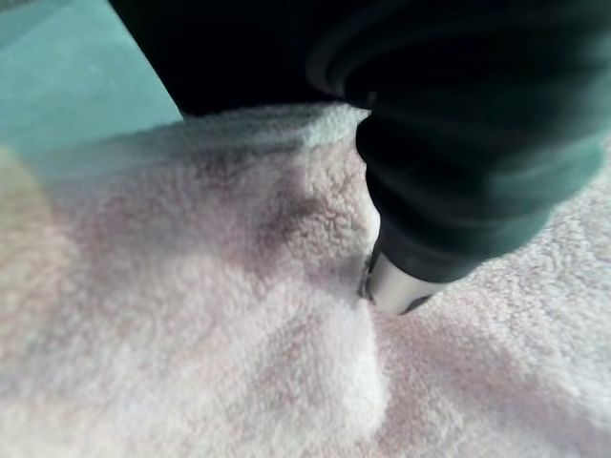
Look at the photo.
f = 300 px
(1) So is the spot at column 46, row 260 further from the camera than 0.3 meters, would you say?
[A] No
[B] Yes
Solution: A
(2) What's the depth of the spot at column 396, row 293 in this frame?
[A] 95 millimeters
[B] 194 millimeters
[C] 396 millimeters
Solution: A
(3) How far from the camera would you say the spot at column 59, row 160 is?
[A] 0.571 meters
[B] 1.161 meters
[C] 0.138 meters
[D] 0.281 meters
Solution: C
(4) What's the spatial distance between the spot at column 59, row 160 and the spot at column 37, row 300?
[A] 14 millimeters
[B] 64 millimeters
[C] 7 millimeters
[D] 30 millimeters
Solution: B
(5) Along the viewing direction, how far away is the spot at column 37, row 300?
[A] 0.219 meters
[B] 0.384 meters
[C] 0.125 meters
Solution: C
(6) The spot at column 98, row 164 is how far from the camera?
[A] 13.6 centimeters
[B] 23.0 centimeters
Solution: A
